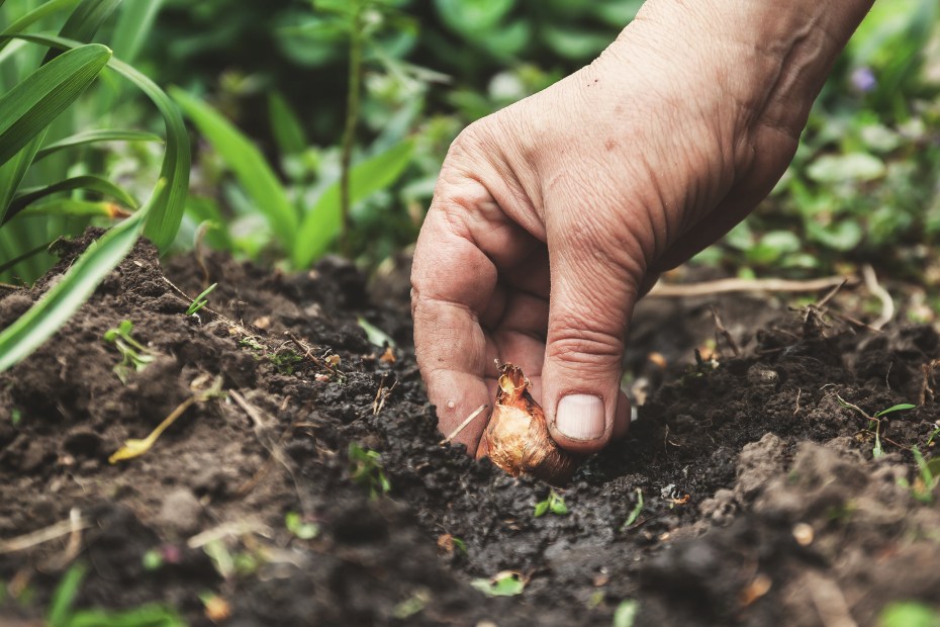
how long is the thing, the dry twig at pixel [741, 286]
60mm
